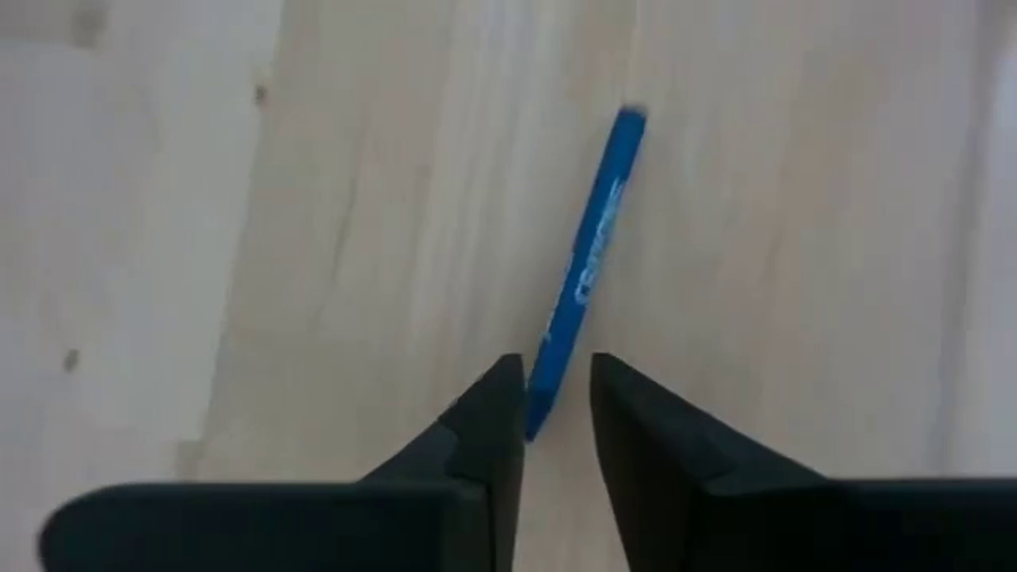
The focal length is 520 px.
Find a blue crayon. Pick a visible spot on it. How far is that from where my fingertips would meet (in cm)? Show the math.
Where the fingertips would meet: pixel (560, 380), depth ≈ 11.0 cm
Blue crayon: pixel (583, 266), depth ≈ 12.5 cm
Ahead = object depth − fingertip depth = 12.5 − 11.0 = 1.5 cm
Right of the fingertips ≈ 0.7 cm
Down from the fingertips ≈ -2.5 cm
Distance = √(ahead² + right² + down²) = √(1.5² + 0.7² + (-2.5)²) = 3.0 cm
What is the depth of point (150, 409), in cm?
12.8
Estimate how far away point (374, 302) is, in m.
0.130
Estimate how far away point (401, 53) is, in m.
0.133
